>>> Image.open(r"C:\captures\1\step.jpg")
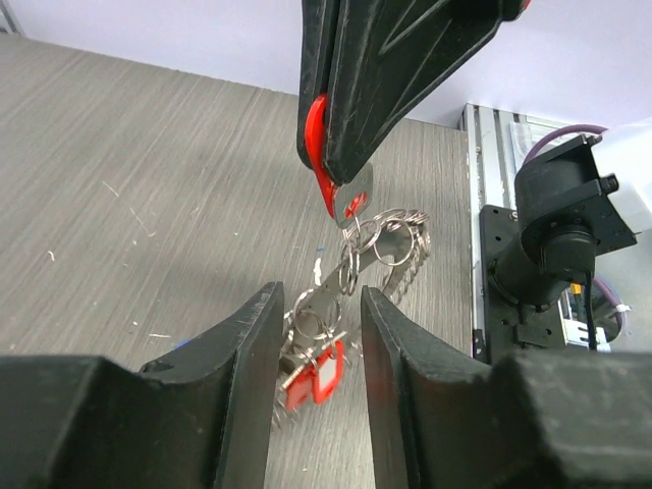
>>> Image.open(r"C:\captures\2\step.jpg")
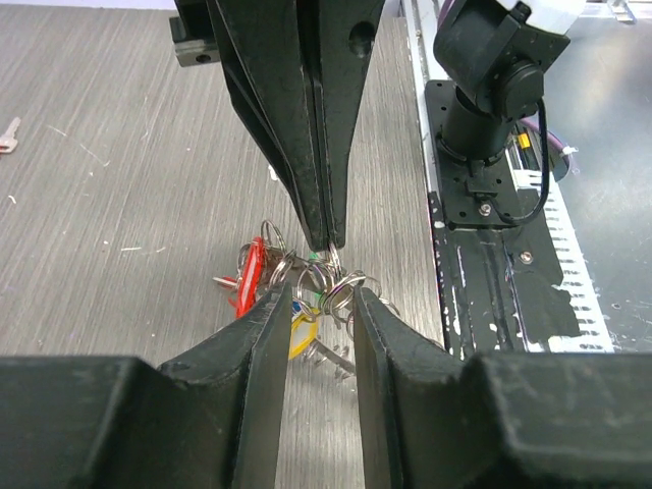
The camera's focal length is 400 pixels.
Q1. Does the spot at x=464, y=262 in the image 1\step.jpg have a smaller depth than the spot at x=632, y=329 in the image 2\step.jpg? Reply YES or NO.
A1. NO

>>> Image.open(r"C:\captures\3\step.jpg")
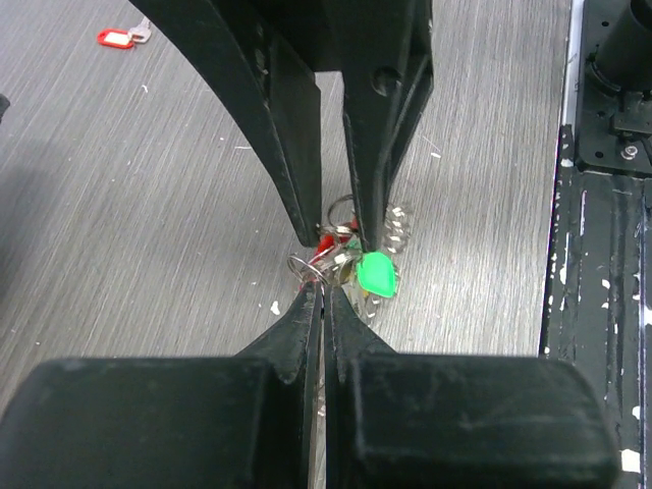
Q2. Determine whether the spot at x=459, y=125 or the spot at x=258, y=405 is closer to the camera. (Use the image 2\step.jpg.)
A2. the spot at x=258, y=405

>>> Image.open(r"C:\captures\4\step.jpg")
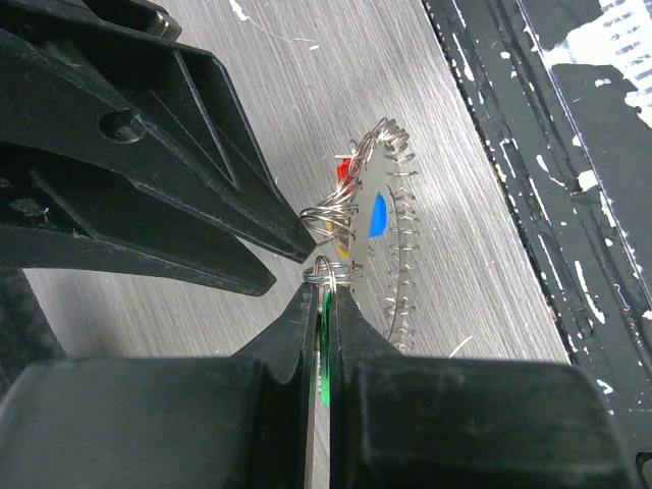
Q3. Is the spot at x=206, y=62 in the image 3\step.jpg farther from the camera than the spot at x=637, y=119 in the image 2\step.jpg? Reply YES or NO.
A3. NO

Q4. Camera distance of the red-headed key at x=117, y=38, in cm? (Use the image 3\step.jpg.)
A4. 43.5 cm

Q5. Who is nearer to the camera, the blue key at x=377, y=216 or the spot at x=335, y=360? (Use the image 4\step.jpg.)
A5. the spot at x=335, y=360

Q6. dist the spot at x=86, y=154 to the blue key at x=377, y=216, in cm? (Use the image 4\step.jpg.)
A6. 13.2 cm

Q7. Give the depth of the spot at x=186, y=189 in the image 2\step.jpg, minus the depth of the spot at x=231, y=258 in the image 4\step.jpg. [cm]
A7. 23.3 cm

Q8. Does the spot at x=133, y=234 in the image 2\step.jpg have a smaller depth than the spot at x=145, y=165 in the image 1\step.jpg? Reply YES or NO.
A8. YES

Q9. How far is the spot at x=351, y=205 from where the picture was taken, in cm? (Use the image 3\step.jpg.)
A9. 33.3 cm

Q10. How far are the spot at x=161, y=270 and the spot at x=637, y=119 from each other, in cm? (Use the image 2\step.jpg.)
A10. 52.1 cm

